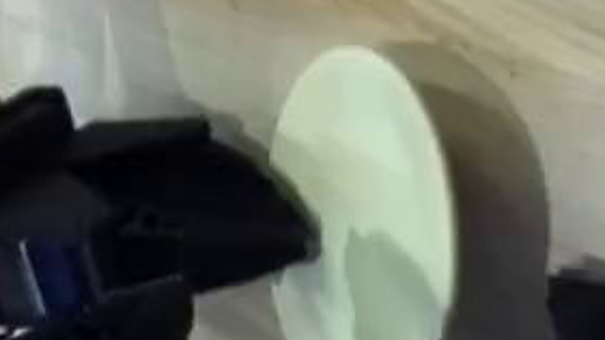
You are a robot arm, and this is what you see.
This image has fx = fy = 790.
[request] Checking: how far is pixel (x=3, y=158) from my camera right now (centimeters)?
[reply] Somewhere near 27.7 centimeters.
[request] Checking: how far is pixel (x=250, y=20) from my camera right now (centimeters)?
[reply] Somewhere near 30.3 centimeters.
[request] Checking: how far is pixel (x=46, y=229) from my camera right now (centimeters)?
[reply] Somewhere near 24.1 centimeters.
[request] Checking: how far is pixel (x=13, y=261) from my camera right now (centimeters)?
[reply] Somewhere near 24.5 centimeters.
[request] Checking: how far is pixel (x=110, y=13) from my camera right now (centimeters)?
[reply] Somewhere near 37.0 centimeters.
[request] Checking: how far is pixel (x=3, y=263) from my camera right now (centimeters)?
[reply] Somewhere near 24.7 centimeters.
